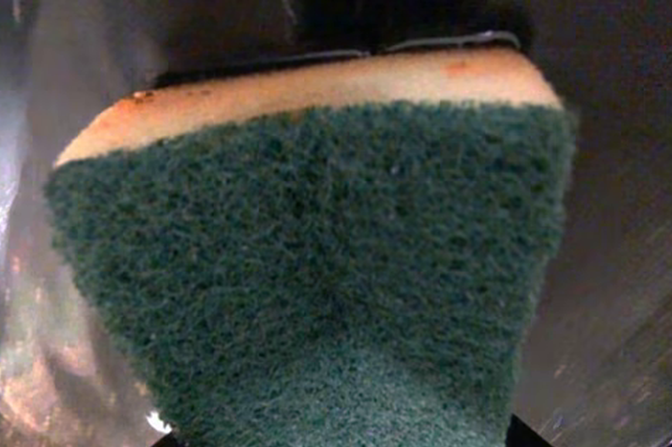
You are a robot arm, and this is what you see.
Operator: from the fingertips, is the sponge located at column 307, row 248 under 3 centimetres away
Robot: No
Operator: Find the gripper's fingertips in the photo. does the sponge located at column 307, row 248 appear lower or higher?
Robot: Higher
